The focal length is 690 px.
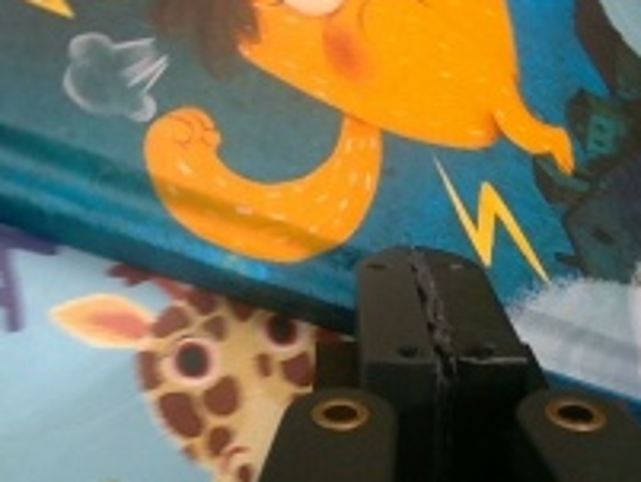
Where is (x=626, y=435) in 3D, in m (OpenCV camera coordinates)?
(0.030, 0.019, 0.065)

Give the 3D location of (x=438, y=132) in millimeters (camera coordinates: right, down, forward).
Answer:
(22, -20, 127)

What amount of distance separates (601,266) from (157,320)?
0.273 ft

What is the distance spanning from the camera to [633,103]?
0.546 feet

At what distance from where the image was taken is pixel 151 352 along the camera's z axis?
0.100 metres

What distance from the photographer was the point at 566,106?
0.504ft

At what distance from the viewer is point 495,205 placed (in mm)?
125

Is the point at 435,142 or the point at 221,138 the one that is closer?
the point at 221,138

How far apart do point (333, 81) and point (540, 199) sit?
0.046 m

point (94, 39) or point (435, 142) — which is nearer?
point (94, 39)

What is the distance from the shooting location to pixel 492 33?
0.504 ft

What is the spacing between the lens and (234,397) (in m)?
0.101

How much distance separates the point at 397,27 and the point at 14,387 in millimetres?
94

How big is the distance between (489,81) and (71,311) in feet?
0.306

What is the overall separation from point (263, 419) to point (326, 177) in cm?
3.8

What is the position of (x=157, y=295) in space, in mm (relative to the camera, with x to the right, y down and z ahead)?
(-24, 8, 104)

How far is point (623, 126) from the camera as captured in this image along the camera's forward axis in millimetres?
161

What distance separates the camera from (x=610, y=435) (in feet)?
0.213

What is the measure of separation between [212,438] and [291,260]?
0.028m

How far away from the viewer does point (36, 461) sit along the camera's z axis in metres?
0.089
